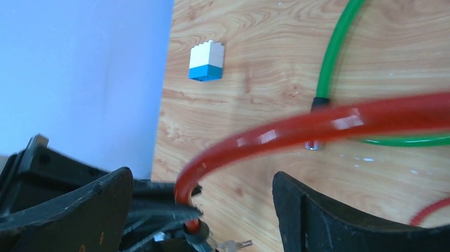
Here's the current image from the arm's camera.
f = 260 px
What forward advance puts the fingertips level with the tiny silvery-grey metal key near x=228, y=248 (m)? A rough figure will do. Roughly 0.04 m
what sideways move puts the gripper in line with the tiny silvery-grey metal key near x=228, y=248 (m)? A rough figure will do. Right 0.03 m
